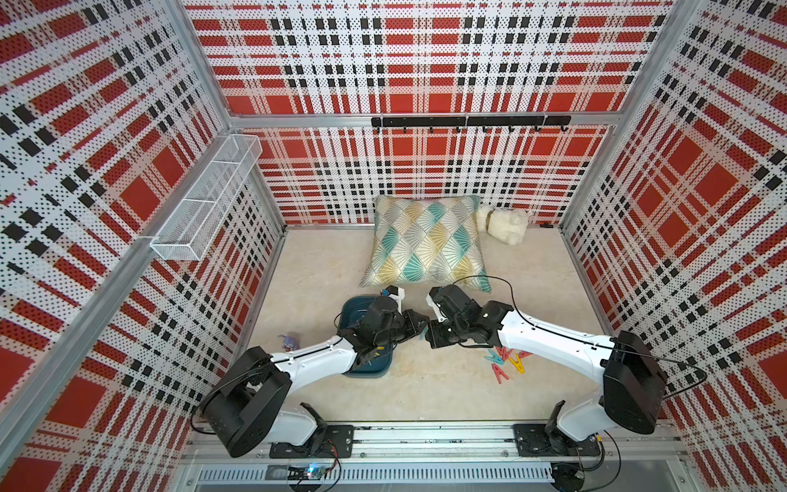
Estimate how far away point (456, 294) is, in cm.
64.0
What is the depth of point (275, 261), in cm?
117.2
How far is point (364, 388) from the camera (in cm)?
83.3
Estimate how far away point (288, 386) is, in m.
0.438
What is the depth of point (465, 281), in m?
0.949
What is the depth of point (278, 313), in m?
0.991
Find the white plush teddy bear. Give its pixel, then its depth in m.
(503, 227), 1.125 m
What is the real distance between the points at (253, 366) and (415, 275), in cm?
56.5
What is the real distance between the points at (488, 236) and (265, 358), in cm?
91.9
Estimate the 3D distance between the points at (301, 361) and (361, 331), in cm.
18.7
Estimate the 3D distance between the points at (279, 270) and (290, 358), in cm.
69.1
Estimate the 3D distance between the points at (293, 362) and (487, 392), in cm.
56.7
